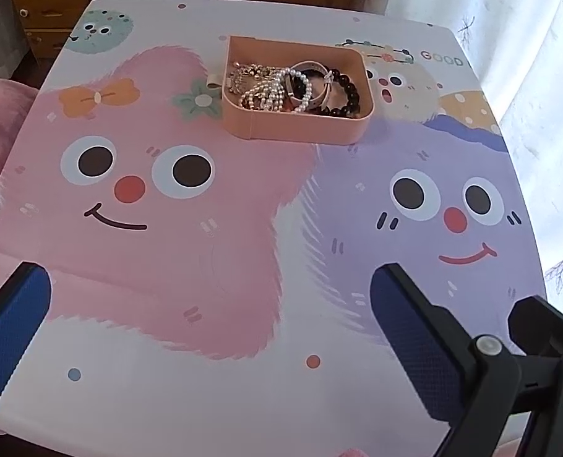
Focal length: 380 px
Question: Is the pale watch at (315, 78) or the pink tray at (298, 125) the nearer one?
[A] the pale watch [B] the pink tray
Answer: B

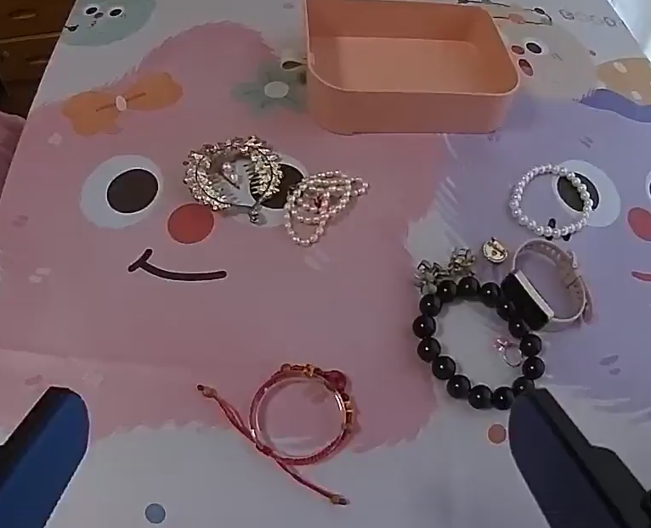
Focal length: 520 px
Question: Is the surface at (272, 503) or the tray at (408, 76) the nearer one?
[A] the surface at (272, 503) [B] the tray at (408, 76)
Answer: A

